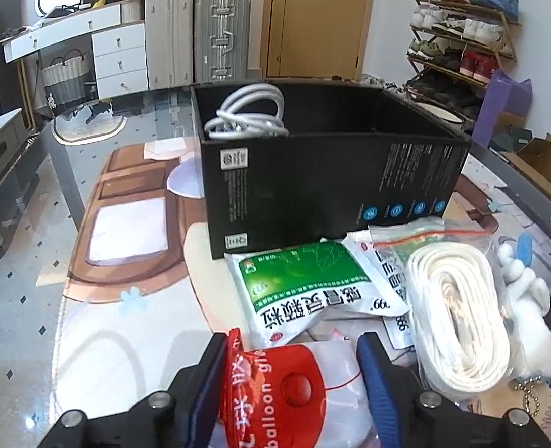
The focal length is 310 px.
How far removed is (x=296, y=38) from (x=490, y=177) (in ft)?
7.98

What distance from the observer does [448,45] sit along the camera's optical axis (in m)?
1.47

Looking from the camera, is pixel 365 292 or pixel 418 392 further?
pixel 365 292

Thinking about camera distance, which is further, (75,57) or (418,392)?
(75,57)

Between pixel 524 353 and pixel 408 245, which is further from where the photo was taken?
pixel 408 245

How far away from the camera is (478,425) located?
0.186 feet

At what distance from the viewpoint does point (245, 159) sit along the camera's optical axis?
14.6 centimetres

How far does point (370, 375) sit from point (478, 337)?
6.7 centimetres

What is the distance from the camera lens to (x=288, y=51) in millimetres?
2303

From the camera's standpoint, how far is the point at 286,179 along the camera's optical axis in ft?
0.52

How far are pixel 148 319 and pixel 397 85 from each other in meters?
2.54

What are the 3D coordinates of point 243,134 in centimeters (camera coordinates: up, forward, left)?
(4.1, 13.9, 1.5)

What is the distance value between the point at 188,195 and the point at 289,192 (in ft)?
0.33

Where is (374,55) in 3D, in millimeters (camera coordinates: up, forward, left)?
(1488, 2326, -823)

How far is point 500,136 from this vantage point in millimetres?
1156

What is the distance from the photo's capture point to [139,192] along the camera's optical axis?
235mm

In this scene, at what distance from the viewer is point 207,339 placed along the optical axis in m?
0.14

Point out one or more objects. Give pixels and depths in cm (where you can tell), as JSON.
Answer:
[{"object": "white plush keychain", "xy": [531, 323], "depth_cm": 12.4}, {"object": "bagged white strap coil", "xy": [455, 318], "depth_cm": 12.1}, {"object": "green medicine packet", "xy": [309, 287], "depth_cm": 15.1}, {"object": "white cable", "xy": [248, 118]}, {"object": "black open box", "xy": [329, 181], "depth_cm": 16.8}]
